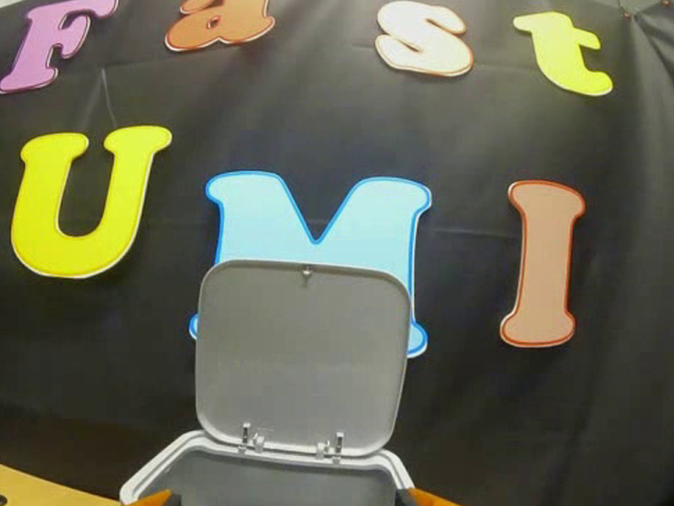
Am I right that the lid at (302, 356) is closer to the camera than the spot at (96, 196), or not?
yep
